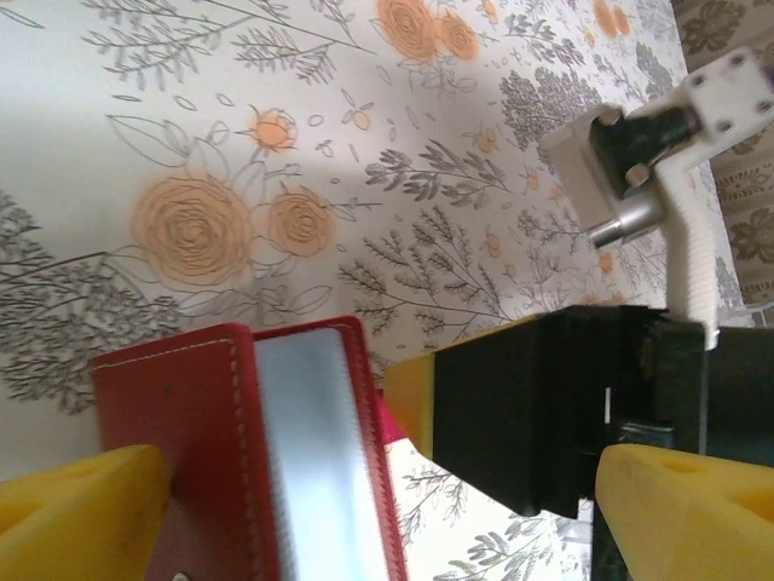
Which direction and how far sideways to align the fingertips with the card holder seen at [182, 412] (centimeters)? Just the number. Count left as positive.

4.6

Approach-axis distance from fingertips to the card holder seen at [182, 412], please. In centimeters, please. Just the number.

0.8

